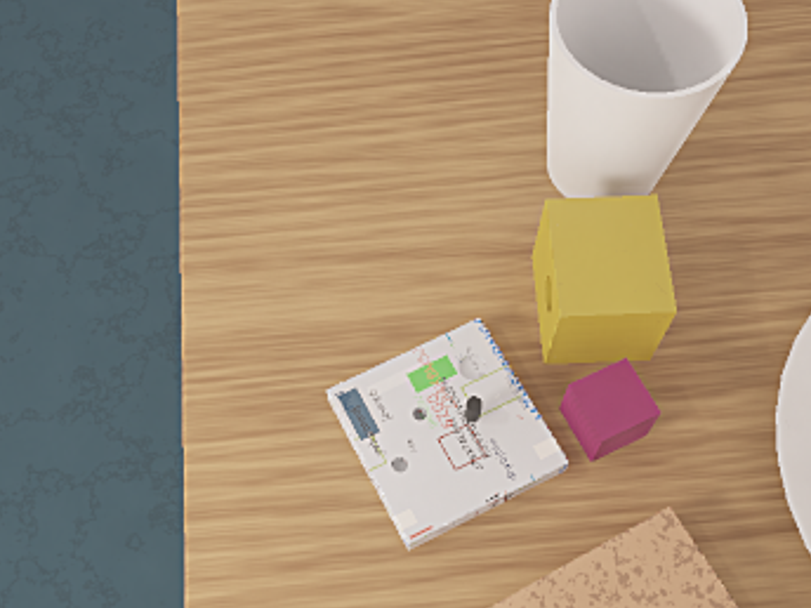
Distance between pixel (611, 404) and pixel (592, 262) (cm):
6.8
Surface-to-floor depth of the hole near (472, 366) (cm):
0.3
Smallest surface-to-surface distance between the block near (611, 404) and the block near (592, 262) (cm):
1.2
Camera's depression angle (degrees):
62
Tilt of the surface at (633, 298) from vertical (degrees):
90
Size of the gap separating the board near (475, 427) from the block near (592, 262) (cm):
2.0
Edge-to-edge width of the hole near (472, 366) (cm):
1.4
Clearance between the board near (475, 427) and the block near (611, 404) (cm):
1.4
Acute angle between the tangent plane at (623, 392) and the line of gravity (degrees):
90
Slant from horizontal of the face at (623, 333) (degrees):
90
